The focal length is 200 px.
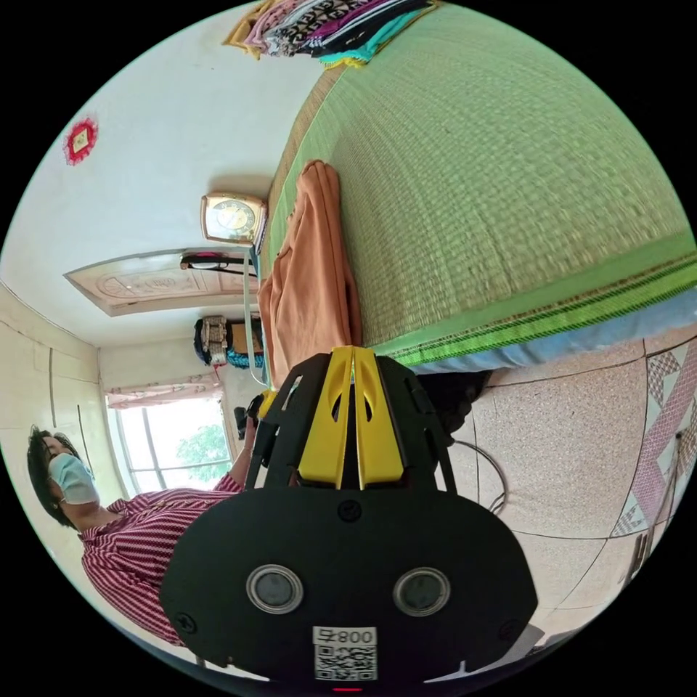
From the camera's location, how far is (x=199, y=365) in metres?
2.39

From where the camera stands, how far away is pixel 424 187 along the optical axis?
0.14m

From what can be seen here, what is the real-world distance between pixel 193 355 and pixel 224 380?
1.924 feet

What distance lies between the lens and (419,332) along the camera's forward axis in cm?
16.3

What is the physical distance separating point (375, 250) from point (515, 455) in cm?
73.3

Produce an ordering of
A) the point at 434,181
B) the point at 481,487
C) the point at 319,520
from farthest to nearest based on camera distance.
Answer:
the point at 481,487 > the point at 434,181 > the point at 319,520

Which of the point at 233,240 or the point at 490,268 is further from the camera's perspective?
the point at 233,240

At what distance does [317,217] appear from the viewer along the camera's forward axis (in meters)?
0.23

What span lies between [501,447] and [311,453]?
2.460 feet

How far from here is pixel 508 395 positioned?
0.51 metres

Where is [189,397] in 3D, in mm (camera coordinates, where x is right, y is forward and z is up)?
(-2166, 2213, -561)

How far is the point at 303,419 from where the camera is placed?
7.6 centimetres

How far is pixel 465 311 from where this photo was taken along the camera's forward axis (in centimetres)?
12.6

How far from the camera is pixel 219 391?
2454 millimetres

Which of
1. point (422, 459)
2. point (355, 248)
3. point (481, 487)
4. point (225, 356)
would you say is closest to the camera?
point (422, 459)

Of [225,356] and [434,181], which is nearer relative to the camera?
[434,181]

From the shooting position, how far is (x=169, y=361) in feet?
7.10

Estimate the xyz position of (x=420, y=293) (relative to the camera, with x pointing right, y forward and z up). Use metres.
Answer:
(0.060, 0.160, 0.053)

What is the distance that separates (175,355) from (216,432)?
1.28 m

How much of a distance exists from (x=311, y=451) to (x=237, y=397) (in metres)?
3.10

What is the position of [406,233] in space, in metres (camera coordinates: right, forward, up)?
(0.055, 0.165, 0.115)

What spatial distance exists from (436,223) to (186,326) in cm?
285.8

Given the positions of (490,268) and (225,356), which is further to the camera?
(225,356)
